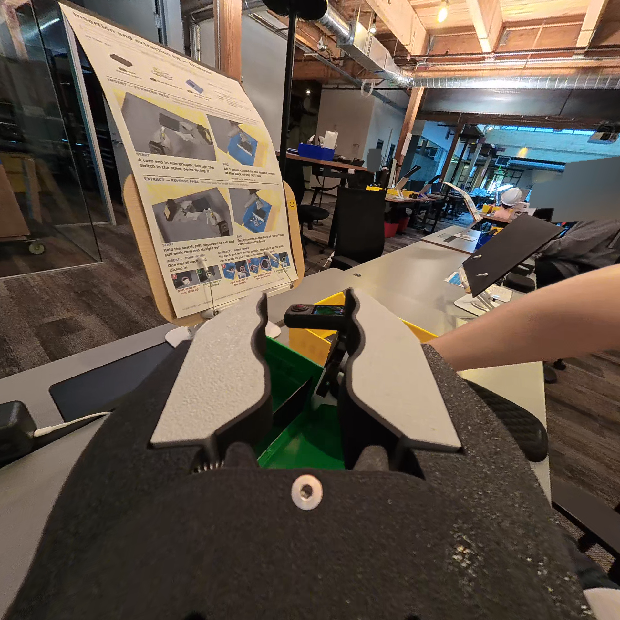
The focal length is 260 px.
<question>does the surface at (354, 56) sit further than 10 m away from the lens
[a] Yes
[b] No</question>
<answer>b</answer>
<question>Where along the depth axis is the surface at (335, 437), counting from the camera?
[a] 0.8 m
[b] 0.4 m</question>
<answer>b</answer>
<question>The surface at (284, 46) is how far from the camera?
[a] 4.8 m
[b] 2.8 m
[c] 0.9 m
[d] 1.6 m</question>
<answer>a</answer>
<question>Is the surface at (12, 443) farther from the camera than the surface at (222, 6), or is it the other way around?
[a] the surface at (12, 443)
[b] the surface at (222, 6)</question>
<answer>b</answer>
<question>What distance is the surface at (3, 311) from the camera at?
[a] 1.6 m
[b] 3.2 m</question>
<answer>a</answer>
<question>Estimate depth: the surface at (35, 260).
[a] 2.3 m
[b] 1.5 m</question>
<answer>a</answer>
